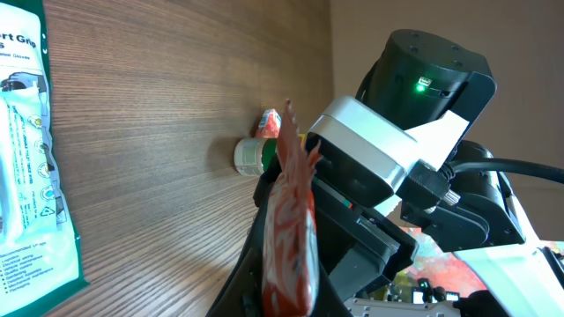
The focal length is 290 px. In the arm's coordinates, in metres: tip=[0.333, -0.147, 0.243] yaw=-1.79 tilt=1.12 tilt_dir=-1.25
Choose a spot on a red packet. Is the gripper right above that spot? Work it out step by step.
Red packet: pixel (291, 261)
Where the gripper would land: (13, 206)
Gap right in the picture ≈ -0.020 m (measured parallel to the ground, though from here the point appears right of the landing spot)
Gap up in the picture ≈ 0.008 m (measured parallel to the ground, though from here the point appears below the landing spot)
Picture right, in the arm's axes = (cos(yaw), sin(yaw)) = (cos(-1.79), sin(-1.79)) = (-0.217, -0.976)
Picture up, in the arm's axes = (-sin(yaw), cos(yaw)) = (0.976, -0.217)
Move = gap right × picture right + gap up × picture up = -0.020 × (-0.217, -0.976) + 0.008 × (0.976, -0.217) = (0.012, 0.018) m
Target = tip + move = (0.333, -0.147) + (0.012, 0.018) = (0.345, -0.129) m
Distance to move = √(0.012² + 0.018²) = 0.022 m
Lined up (within 0.02 m)? 0.022 ≥ 0.02, so no
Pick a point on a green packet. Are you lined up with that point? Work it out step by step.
Green packet: pixel (41, 276)
Where the gripper would land: (13, 206)
Gap right in the picture ≈ 0.030 m
Gap up in the picture ≈ -0.066 m
Picture right, in the arm's axes = (cos(yaw), sin(yaw)) = (cos(-1.79), sin(-1.79)) = (-0.217, -0.976)
Picture up, in the arm's axes = (-sin(yaw), cos(yaw)) = (0.976, -0.217)
Move = gap right × picture right + gap up × picture up = 0.030 × (-0.217, -0.976) + (-0.066) × (0.976, -0.217) = (-0.071, -0.015) m
Target = tip + move = (0.333, -0.147) + (-0.071, -0.015) = (0.262, -0.162) m
Distance to move = √((-0.071)² + (-0.015)²) = 0.073 m
Lined up (within 0.02 m)? 0.073 ≥ 0.02, so no
